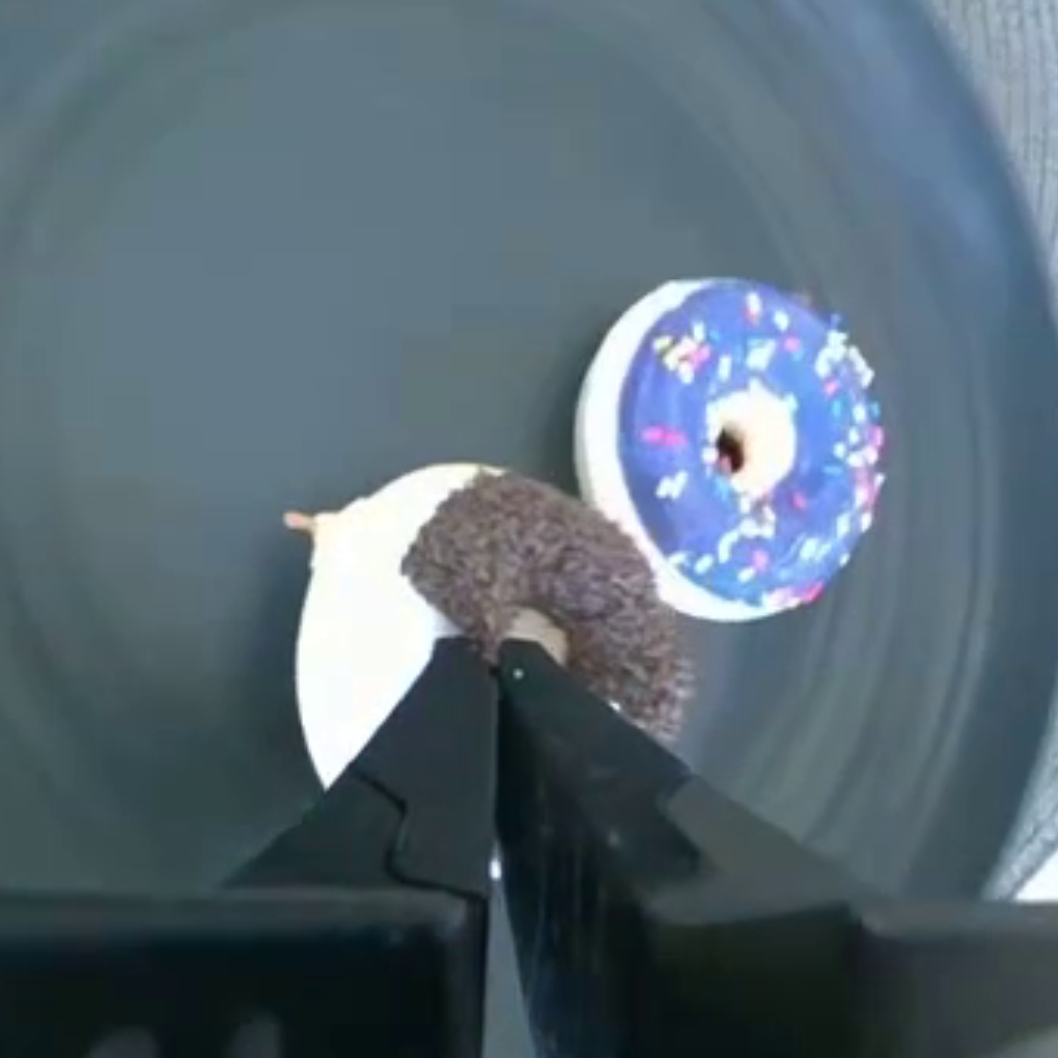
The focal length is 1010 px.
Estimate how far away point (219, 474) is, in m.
0.131
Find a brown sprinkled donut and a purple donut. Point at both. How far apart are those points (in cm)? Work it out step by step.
Brown sprinkled donut: pixel (555, 577), depth ≈ 12.1 cm
Purple donut: pixel (748, 446), depth ≈ 14.4 cm
Gap in the image plane ≈ 3.6 cm
Depth gap = 14.4 - 12.1 = 2.3 cm
Straight-line distance = √(gap in the image plane² + depth gap²) = √(3.6² + 2.3²) = 4.3 cm
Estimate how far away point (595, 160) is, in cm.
15.8
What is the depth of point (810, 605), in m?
0.160
